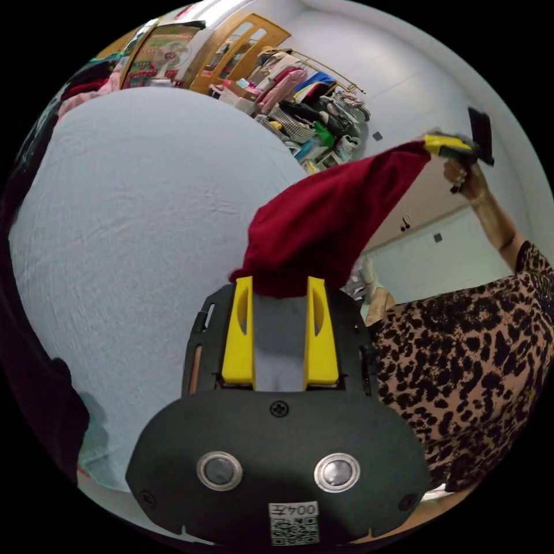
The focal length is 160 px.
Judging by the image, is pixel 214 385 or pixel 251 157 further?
pixel 251 157

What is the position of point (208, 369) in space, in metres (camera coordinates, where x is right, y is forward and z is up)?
(-0.032, 0.064, -0.038)

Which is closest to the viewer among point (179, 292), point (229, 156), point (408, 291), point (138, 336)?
point (138, 336)

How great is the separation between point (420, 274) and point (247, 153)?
2214 mm

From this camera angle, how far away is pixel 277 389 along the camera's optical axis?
0.686ft

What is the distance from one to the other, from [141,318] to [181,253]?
3.67 inches

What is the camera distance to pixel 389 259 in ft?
6.278

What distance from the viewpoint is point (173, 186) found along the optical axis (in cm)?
19.7

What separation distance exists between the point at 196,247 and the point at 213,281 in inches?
2.05

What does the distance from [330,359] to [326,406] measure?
0.025m

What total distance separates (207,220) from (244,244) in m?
0.068

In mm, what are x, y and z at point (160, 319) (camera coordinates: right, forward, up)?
(-131, 149, -39)

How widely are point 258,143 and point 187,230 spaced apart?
40.5 cm

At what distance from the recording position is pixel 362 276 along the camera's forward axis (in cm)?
155.9

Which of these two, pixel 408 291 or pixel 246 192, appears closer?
pixel 246 192

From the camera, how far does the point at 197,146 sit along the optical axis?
0.800 feet

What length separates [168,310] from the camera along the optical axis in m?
0.158

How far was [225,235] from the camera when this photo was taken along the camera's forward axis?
0.766ft

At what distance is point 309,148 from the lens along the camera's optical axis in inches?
50.93

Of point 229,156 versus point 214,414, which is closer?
point 214,414

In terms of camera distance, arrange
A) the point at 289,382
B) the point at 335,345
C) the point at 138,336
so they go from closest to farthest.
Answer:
the point at 335,345
the point at 138,336
the point at 289,382

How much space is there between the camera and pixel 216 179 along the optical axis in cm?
25.2

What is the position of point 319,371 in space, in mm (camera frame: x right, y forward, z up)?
(18, 64, -39)
